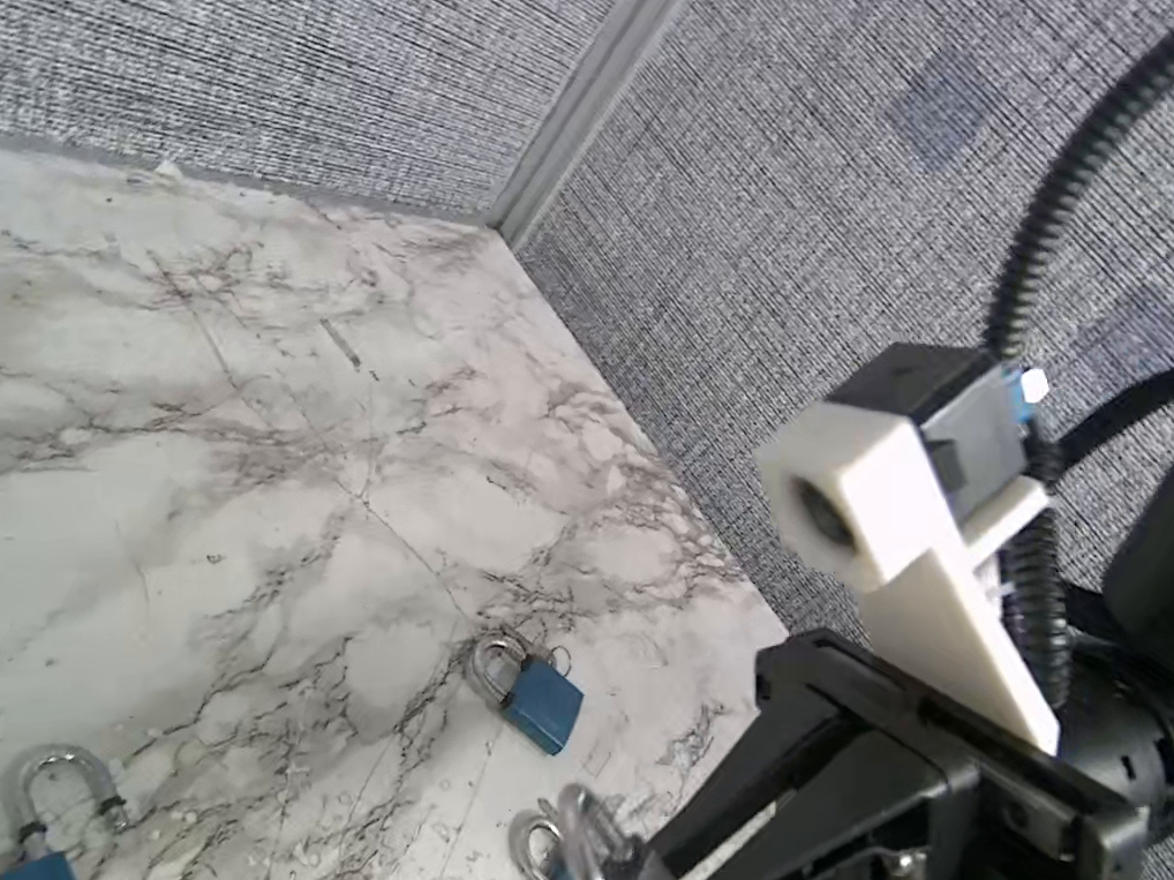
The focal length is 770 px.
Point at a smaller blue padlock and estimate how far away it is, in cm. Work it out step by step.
Position in the image: (539, 702)
Endpoints: (478, 641), (571, 731)
Apparent size = √((571 - 478)² + (731 - 641)²) = 129 px
True size ≈ 7.1 cm
Distance from the camera = focal length × true size / apparent size = 770 × 7.1 / 129 = 42.4 cm
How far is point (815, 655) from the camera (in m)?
0.22
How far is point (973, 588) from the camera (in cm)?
16.4
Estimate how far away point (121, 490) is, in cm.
37.0
